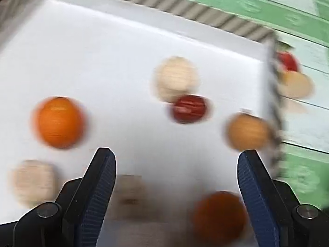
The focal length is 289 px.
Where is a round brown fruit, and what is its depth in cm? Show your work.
Pixel: (247, 131)
Opposite edges: (225, 134), (271, 129)
Apparent size = sqrt((271 - 225)^2 + (134 - 129)^2) = 46 px
Real size ≈ 3.1 cm
Depth = focal length * real size / apparent size = 289 * 3.1 / 46 = 19.5 cm
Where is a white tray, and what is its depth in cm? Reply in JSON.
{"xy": [133, 25], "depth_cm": 25.2}
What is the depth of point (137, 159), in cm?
17.7
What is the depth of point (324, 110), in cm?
23.3
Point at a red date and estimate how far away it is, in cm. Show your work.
Pixel: (190, 108)
Opposite edges: (169, 109), (209, 109)
Apparent size = 209 - 169 = 40 px
Real size ≈ 2.8 cm
Depth = focal length * real size / apparent size = 289 * 2.8 / 40 = 20.2 cm
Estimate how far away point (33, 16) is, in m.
0.236
